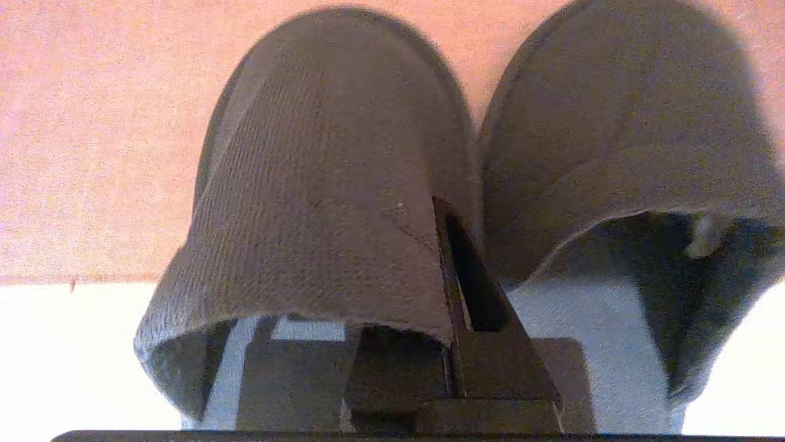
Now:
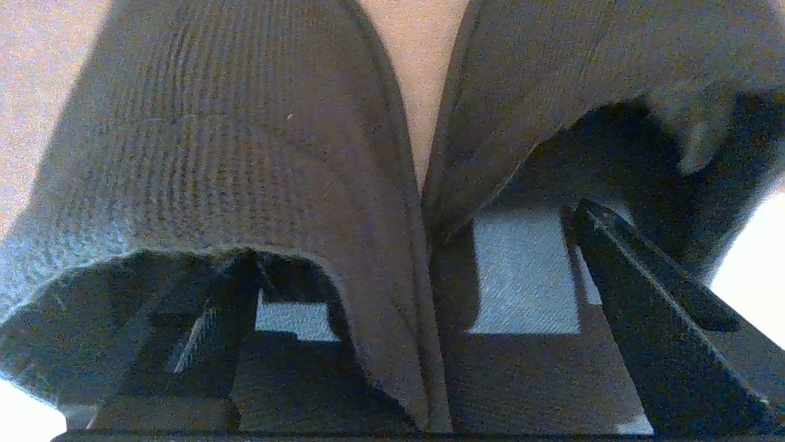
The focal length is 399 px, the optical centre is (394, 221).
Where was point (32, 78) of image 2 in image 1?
[116, 126]
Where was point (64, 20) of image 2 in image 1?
[147, 76]
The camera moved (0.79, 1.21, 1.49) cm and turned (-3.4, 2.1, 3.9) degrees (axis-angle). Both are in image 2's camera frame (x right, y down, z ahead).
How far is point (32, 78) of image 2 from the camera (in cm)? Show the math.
In image 1: (116, 126)
Lens distortion: small
With the camera's turn undone = (116, 126) rotated by (3.4, -2.1, -3.9) degrees = (82, 118)
Shift in x = 82 − 32 = 50 px
Pixels from centre = 82 − 394 = -312 px
Depth = (focal length × move right − pixels from centre × move ahead) / shift = (399 × 0.79 − (-312) × 1.49) / 50 = (315.21 − (-464.88)) / 50 = 780.09 / 50 = 15.6 cm
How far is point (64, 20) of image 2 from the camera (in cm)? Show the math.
In image 1: (147, 76)
Lens distortion: small
With the camera's turn undone = (147, 76) rotated by (3.4, -2.1, -3.9) degrees = (110, 63)
Shift in x = 110 − 64 = 46 px
Pixels from centre = 110 − 394 = -284 px
Depth = (focal length × move right − pixels from centre × move ahead) / shift = (399 × 0.79 − (-284) × 1.49) / 46 = (315.21 − (-423.16)) / 46 = 738.37 / 46 = 16.1 cm
